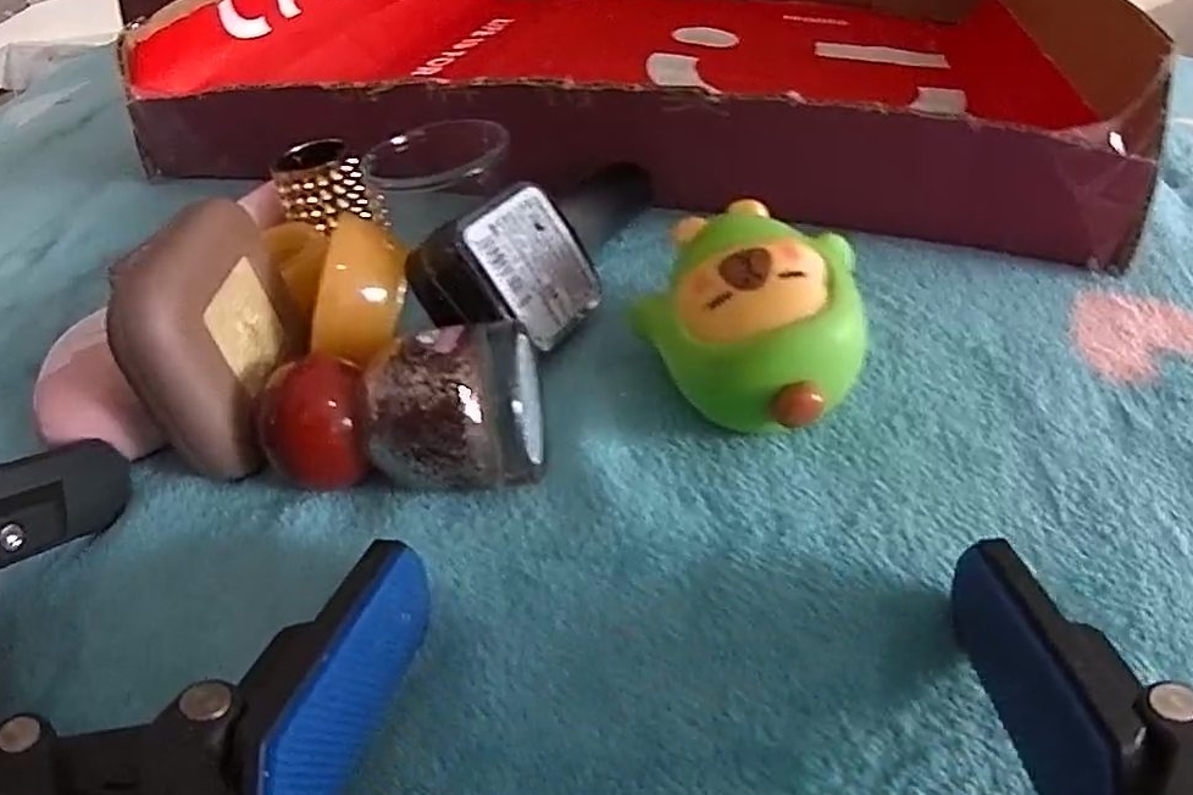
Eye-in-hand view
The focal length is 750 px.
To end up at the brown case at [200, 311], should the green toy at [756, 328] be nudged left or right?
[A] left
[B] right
[A]
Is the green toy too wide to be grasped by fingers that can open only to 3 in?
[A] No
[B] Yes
[A]
